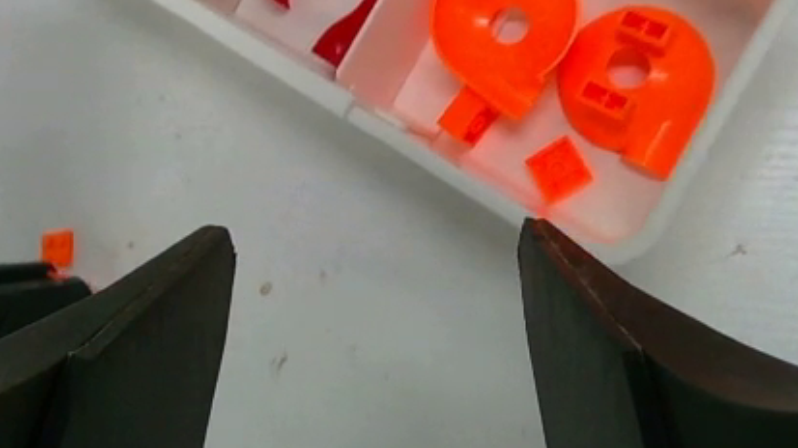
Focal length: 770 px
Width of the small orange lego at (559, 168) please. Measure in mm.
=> About 17 mm
